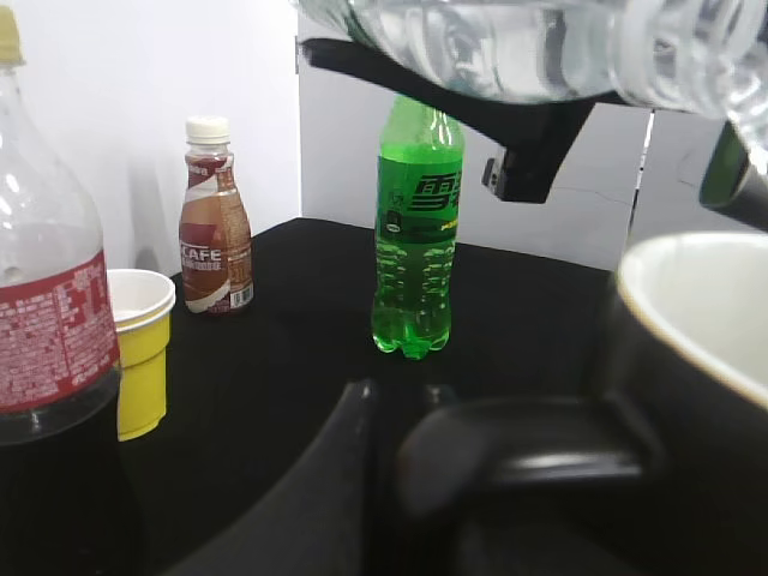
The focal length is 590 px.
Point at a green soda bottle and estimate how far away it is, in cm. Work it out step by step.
Location: (423, 141)
Opposite edges: (376, 225), (455, 231)
Span in the image = sqrt((455 - 376)^2 + (231 - 225)^2) = 79 px
Real span ≈ 5.7 cm
Distance = focal length * real span / span in the image = 590 * 5.7 / 79 = 42.6 cm
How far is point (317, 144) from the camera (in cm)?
75.5
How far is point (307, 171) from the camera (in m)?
0.773
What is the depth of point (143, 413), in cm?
35.0
